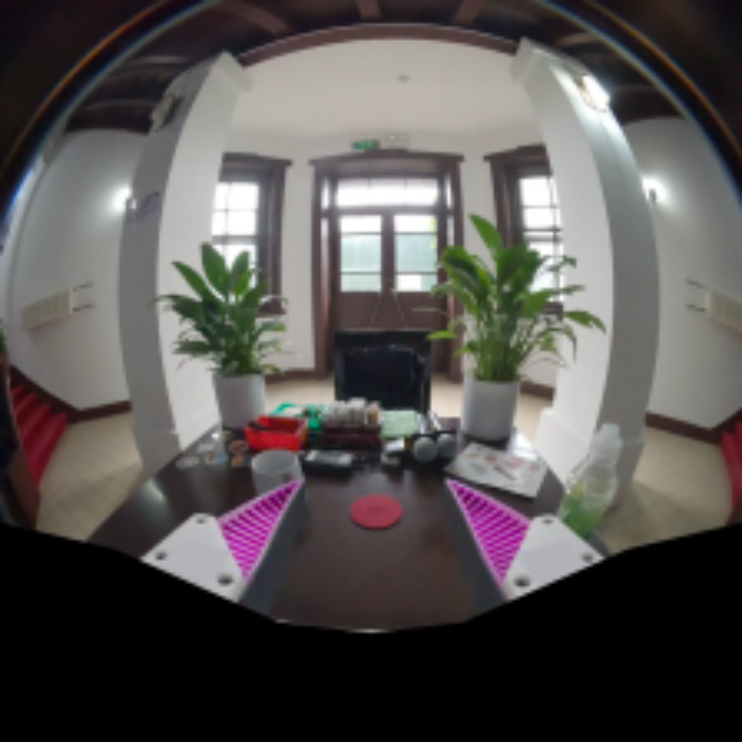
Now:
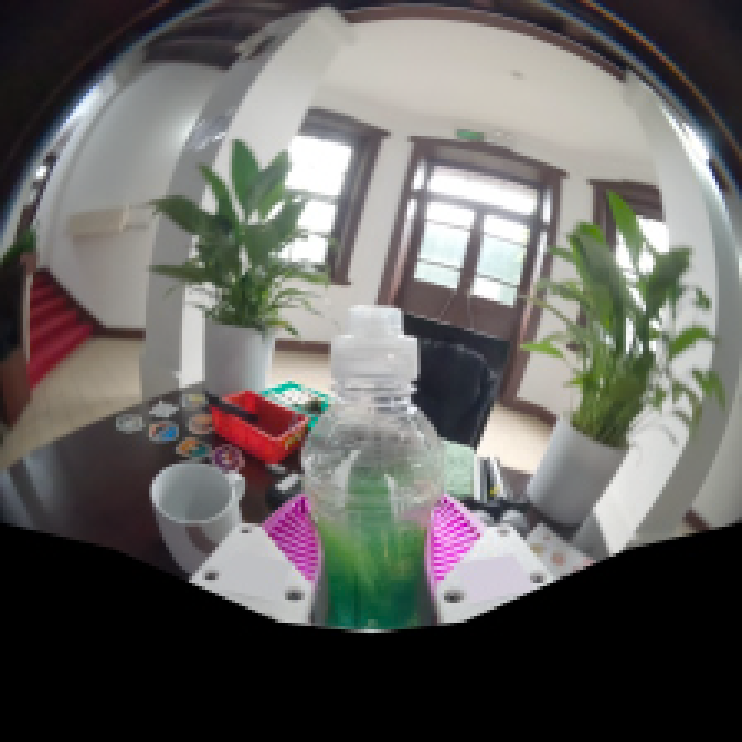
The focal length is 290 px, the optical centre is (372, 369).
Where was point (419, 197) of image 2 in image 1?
[329, 215]
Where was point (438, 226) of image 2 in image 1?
[352, 238]
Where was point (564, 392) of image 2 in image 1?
hidden
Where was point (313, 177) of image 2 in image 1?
[228, 221]
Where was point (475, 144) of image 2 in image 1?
[372, 152]
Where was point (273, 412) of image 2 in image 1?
[284, 423]
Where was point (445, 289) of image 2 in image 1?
[371, 294]
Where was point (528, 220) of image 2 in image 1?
[433, 209]
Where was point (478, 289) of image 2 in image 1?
[401, 285]
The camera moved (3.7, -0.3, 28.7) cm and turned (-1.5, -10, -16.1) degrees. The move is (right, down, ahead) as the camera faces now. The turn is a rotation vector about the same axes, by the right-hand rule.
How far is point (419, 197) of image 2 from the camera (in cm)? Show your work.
Match in image 1: (329, 215)
Lens distortion: too large to triangulate
Depth: about 319.7 cm
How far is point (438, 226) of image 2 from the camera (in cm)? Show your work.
Match in image 1: (352, 238)
Lens distortion: too large to triangulate
Depth: about 326.8 cm
